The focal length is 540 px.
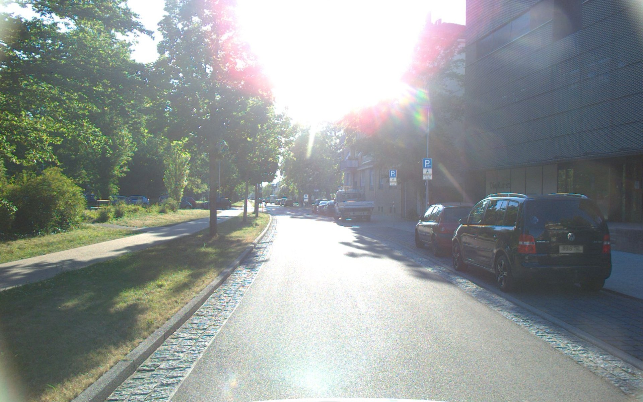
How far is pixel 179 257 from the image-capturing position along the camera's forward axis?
14316 mm

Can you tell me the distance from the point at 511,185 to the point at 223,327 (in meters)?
27.2

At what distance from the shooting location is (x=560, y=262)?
8.37 m

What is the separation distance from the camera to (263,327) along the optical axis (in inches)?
288

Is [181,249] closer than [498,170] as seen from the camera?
Yes

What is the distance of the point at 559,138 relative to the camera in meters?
25.7

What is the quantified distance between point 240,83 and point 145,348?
38.1 ft

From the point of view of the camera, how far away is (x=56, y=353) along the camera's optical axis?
5853mm

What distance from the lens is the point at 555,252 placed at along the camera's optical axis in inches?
333

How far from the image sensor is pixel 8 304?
8.15 m

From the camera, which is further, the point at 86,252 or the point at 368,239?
the point at 368,239

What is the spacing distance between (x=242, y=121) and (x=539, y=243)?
10701 mm

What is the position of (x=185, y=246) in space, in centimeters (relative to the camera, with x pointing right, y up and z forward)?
(-446, -148, 1708)

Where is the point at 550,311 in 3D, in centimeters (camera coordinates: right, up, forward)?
(349, -169, 841)

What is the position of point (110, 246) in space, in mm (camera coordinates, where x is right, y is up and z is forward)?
(-6835, -1459, 17113)

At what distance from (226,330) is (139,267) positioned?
18.8ft

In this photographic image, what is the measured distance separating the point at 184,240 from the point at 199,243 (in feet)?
7.11

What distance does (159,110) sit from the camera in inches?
671

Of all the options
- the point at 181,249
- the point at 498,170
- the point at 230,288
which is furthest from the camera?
the point at 498,170

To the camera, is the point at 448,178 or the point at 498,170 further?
the point at 448,178

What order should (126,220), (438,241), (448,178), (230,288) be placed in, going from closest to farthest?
1. (230,288)
2. (438,241)
3. (126,220)
4. (448,178)

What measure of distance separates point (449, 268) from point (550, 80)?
56.4 ft

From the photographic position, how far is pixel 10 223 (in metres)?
14.7
